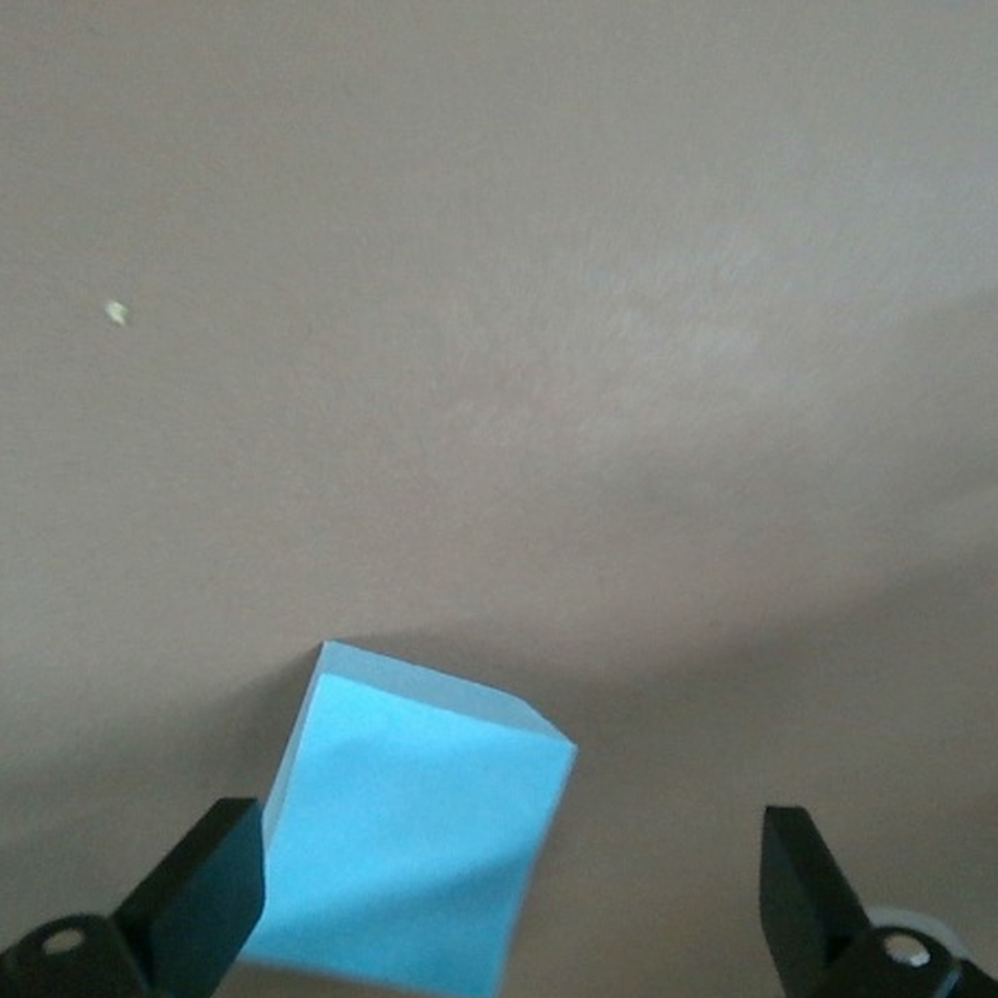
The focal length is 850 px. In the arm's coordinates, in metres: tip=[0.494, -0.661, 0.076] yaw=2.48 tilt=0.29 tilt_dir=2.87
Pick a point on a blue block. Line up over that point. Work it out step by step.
Blue block: pixel (408, 843)
Going straight down, the gripper lands at: (492, 819)
Gap right in the image ≈ -0.019 m
Gap up in the image ≈ -0.003 m
Image right, in the arm's axes = (cos(yaw), sin(yaw)) = (cos(2.48), sin(2.48)) = (-0.789, 0.614)
Image up, in the arm's axes = (-sin(yaw), cos(yaw)) = (-0.614, -0.789)
Move = gap right × image right + gap up × image up = -0.019 × (-0.789, 0.614) + (-0.003) × (-0.614, -0.789) = (0.017, -0.009) m
Goal = tip + move = (0.494, -0.661) + (0.017, -0.009) = (0.511, -0.670) m
Length of the move = √(0.017² + (-0.009)²) = 0.019 m
Lined up before moving (within 0.02 m)? 0.019 < 0.02, so yes
